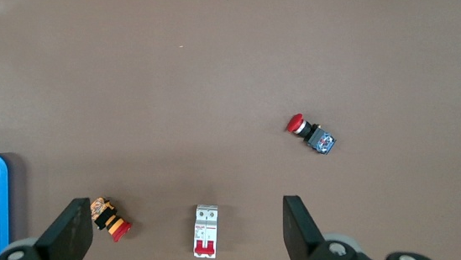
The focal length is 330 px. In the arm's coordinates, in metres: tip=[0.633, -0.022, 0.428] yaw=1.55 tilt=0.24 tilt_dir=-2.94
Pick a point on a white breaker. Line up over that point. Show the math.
White breaker: pixel (207, 212)
Where the gripper would land: (214, 145)
Gap right in the picture ≈ -0.010 m
Gap up in the picture ≈ -0.107 m
Picture right, in the arm's axes = (cos(yaw), sin(yaw)) = (cos(1.55), sin(1.55)) = (0.021, 1.000)
Picture up, in the arm's axes = (-sin(yaw), cos(yaw)) = (-1.000, 0.021)
Move = gap right · picture right + gap up · picture up = -0.010 · (0.021, 1.000) + (-0.107) · (-1.000, 0.021) = (0.107, -0.012) m
New position = tip + move = (0.633, -0.022) + (0.107, -0.012) = (0.740, -0.034) m
Distance to move = √(0.107² + (-0.012)²) = 0.108 m
Lined up before moving (within 0.02 m)? 0.108 ≥ 0.02, so no
